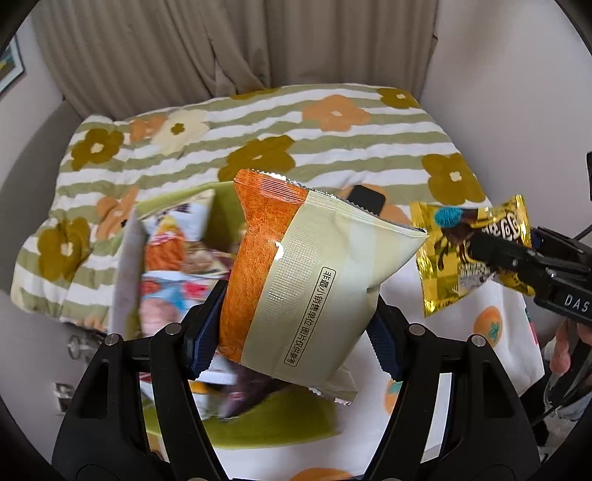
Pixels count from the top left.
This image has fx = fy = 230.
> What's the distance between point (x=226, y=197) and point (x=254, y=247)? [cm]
around 25.5 cm
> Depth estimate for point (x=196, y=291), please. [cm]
around 20.2 cm
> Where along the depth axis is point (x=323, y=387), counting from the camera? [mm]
around 91 mm
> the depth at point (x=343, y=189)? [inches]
around 25.8 in
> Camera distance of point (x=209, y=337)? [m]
around 0.078 m
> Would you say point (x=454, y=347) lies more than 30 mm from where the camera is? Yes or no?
yes
